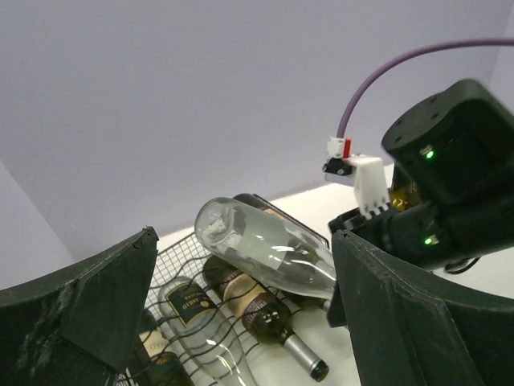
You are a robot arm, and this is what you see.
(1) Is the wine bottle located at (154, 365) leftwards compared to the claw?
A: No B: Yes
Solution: B
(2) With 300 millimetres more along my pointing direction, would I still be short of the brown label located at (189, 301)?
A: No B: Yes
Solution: A
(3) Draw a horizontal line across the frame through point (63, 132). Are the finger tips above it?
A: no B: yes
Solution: A
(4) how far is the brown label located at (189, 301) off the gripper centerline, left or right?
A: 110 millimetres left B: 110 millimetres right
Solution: A
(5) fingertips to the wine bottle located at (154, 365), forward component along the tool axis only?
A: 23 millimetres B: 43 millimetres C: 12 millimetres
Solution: A
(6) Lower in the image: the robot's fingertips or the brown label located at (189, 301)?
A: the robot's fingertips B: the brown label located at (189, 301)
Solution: B
